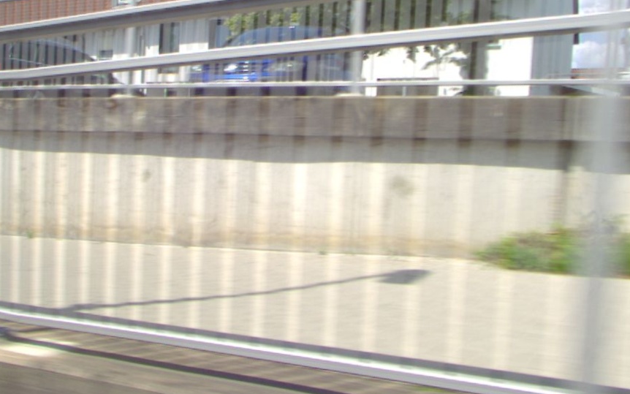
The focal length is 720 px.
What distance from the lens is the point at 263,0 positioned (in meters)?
2.35

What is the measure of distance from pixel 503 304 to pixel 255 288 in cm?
156

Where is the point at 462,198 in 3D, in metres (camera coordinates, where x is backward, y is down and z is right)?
(-6.23, 0.01, 1.20)

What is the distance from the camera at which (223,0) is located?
2.38 meters

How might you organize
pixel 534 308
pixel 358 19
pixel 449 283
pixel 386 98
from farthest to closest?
pixel 386 98 > pixel 358 19 > pixel 449 283 > pixel 534 308

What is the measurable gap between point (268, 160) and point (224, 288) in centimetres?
213

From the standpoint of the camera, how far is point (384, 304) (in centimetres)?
440

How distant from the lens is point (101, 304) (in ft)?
13.1

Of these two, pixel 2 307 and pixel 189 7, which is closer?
pixel 189 7

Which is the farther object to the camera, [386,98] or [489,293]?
[386,98]

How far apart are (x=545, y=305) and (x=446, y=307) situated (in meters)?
0.60

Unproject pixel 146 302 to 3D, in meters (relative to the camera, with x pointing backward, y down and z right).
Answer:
(-4.17, 0.60, -1.01)

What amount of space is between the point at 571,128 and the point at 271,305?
2.99 m

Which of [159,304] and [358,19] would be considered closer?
[159,304]

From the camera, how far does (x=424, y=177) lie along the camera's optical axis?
629 centimetres

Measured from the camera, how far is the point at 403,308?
14.1ft

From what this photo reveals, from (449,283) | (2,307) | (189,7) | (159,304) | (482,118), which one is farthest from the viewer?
(482,118)

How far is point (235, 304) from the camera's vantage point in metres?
4.24

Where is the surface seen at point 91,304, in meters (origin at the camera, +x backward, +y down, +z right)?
(-3.96, 0.59, -1.27)

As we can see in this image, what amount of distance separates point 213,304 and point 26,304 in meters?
1.08

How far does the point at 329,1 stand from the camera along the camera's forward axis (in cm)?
225

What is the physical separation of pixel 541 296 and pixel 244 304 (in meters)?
1.90

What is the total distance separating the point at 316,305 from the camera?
4.32m
